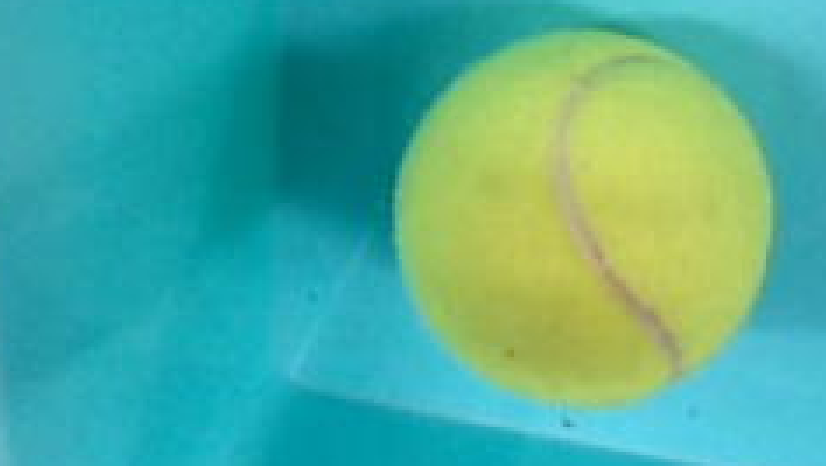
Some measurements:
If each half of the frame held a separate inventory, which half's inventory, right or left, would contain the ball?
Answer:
right
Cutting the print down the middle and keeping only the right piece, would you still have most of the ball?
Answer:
yes
